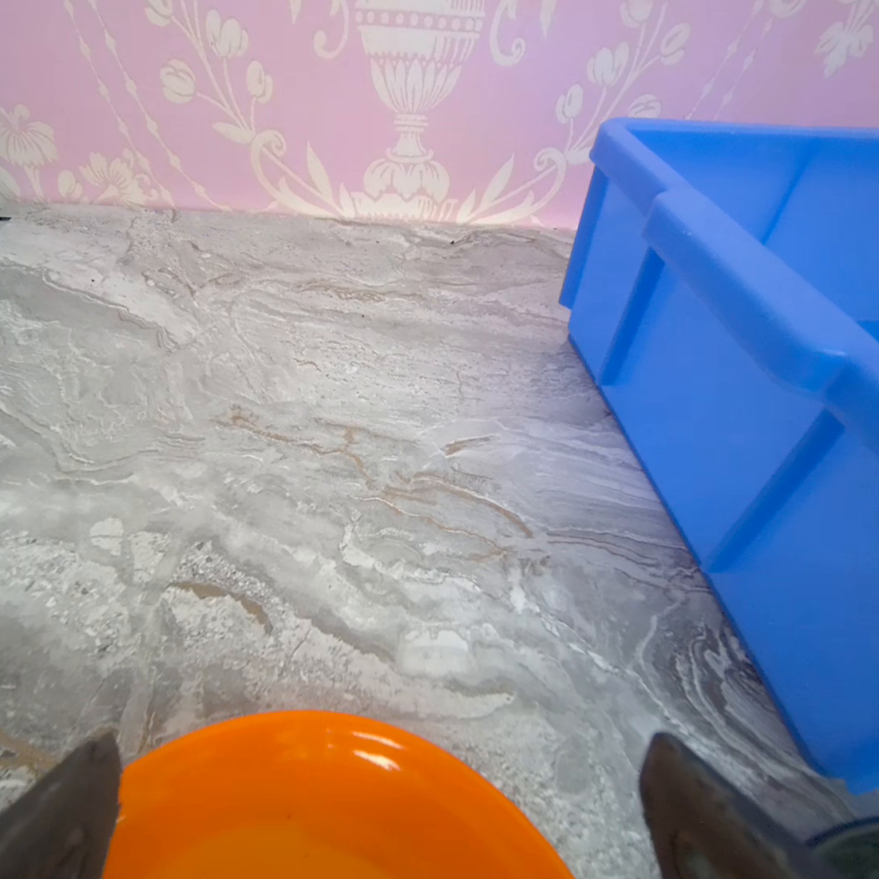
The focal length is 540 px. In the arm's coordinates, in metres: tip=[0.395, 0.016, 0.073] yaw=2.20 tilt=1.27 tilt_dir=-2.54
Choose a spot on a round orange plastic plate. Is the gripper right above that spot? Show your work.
Round orange plastic plate: at (324, 841)
Going straight down, the gripper lands at: (363, 838)
Gap right in the image ≈ -0.009 m
Gap up in the image ≈ -0.001 m
Image right, in the arm's axes = (cos(yaw), sin(yaw)) = (cos(2.20), sin(2.20)) = (-0.589, 0.808)
Image up, in the arm's axes = (-sin(yaw), cos(yaw)) = (-0.808, -0.589)
Move = gap right · image right + gap up · image up = -0.009 · (-0.589, 0.808) + (-0.001) · (-0.808, -0.589) = (0.006, -0.007) m
New position = tip + move = (0.395, 0.016) + (0.006, -0.007) = (0.401, 0.009) m
Distance to move = √(0.006² + (-0.007)²) = 0.009 m
Lined up (within 0.02 m)? 0.009 < 0.02, so yes
